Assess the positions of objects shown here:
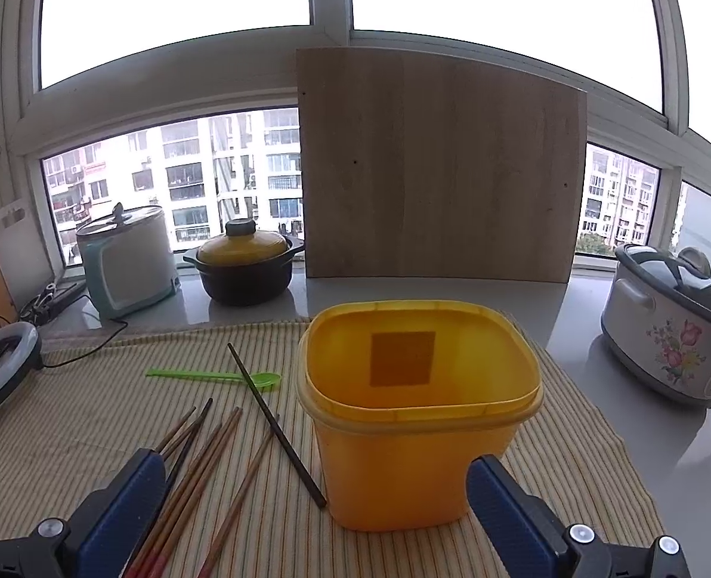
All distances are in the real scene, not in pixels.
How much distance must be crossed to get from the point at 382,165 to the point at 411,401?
0.427 metres

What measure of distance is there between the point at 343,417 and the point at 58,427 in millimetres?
362

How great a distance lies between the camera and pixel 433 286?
2.109 feet

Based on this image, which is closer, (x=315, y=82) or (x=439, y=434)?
(x=439, y=434)

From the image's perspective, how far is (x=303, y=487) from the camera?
26.8 cm

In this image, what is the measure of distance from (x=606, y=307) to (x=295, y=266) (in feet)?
1.836

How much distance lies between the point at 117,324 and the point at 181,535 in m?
0.408

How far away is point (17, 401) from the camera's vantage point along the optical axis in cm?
31.0

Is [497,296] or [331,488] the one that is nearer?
[331,488]

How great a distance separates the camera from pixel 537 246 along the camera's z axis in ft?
2.192

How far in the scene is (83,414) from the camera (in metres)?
0.315

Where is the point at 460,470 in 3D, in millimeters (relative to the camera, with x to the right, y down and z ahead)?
(65, 104, 191)

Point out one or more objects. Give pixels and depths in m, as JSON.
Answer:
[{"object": "yellow tub", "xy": [420, 408], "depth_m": 0.164}]

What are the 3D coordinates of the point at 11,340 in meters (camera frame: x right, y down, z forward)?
(-0.547, 0.057, 0.391)

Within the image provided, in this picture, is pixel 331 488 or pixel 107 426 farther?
pixel 107 426

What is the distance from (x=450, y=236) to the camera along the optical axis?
25.63 inches

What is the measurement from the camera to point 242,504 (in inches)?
9.74

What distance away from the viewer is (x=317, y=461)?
29.4 centimetres
